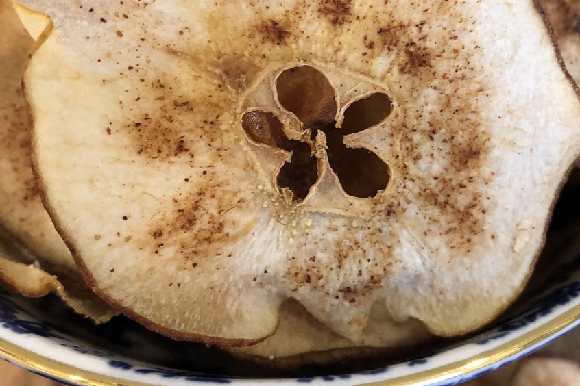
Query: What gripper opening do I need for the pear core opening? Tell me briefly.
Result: Roughly 1.7 cm.
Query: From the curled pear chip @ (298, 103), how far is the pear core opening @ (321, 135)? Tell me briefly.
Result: 0.9 cm or so.
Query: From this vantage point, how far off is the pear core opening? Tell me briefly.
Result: Around 12.6 cm.
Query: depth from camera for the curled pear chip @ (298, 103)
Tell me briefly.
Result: 13.4 cm from the camera.
